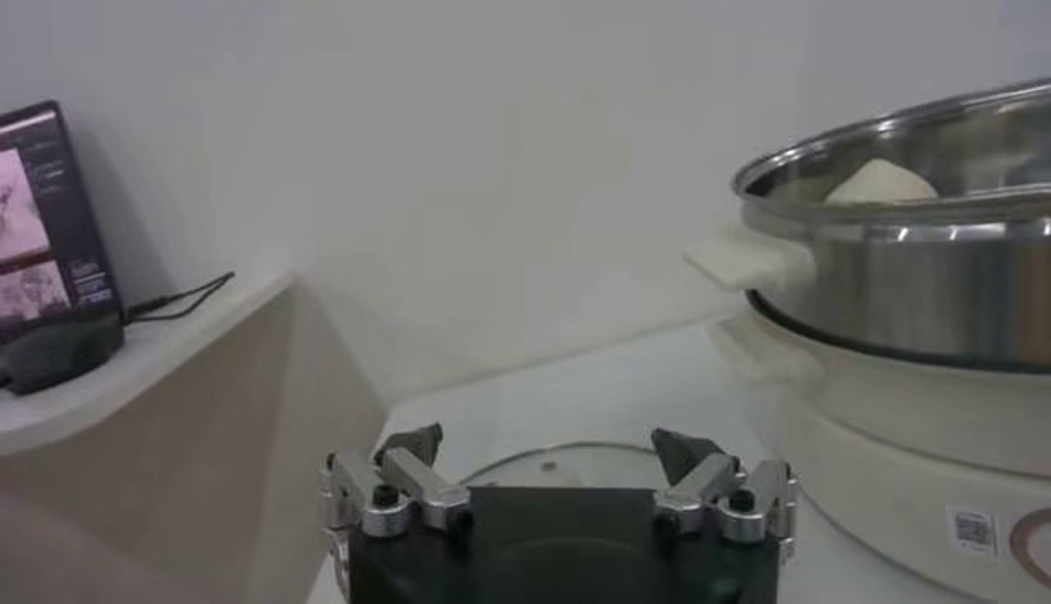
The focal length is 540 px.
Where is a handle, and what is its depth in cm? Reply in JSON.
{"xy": [749, 261], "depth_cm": 28.3}
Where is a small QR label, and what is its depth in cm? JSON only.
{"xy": [972, 526], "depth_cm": 25.7}
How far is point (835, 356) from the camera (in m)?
0.275
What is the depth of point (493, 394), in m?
0.648
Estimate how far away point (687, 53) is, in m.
0.570
